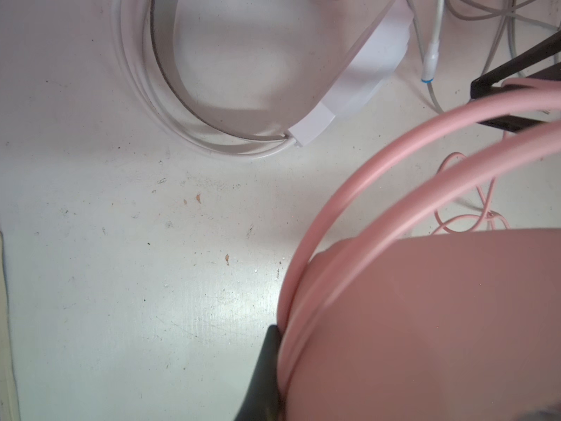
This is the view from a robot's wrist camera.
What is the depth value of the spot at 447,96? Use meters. 0.292 m
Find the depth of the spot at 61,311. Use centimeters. 21.0 cm
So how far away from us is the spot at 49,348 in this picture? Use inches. 8.3 in
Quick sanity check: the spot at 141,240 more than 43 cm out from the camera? no
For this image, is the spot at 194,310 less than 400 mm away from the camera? yes
